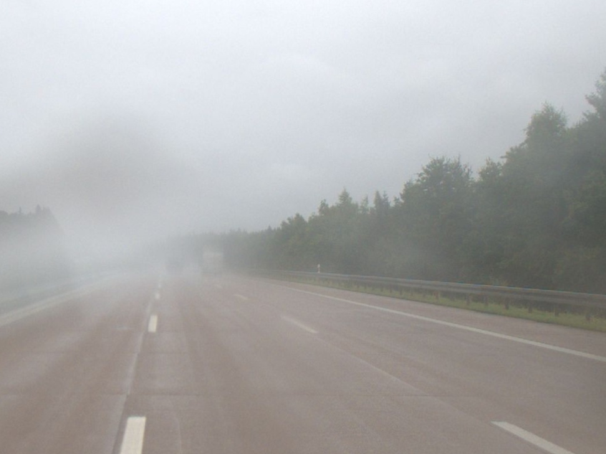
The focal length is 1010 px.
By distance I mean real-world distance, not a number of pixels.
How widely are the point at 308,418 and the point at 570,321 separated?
17.5 metres

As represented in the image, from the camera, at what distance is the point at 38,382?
12.1 m

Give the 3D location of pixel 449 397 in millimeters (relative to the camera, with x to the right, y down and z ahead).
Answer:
(1654, 1843, 11593)

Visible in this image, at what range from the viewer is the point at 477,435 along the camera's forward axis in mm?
8942

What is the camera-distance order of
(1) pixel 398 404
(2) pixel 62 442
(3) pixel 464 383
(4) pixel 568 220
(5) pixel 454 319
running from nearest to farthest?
1. (2) pixel 62 442
2. (1) pixel 398 404
3. (3) pixel 464 383
4. (5) pixel 454 319
5. (4) pixel 568 220

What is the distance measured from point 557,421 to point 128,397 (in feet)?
14.4

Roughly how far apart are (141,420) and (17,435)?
132cm

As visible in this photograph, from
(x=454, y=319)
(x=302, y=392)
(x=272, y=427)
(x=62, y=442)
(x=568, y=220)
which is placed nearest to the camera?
(x=62, y=442)

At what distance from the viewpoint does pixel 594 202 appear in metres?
58.7

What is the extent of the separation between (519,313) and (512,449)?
21.4 metres

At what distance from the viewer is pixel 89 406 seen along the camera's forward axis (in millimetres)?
10132

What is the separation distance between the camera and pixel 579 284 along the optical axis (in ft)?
198

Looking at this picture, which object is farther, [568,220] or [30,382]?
[568,220]

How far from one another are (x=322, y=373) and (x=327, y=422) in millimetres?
4030

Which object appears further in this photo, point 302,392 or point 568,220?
point 568,220

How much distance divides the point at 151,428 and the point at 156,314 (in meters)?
17.8

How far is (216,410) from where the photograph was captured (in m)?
10.0

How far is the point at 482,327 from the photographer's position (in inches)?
924

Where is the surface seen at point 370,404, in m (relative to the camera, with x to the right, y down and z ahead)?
(0.71, 1.80, 10.75)

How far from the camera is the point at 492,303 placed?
3320cm

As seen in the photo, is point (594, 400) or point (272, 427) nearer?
point (272, 427)

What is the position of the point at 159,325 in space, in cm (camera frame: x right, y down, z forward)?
(-326, 213, 2258)

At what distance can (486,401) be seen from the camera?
1103 cm
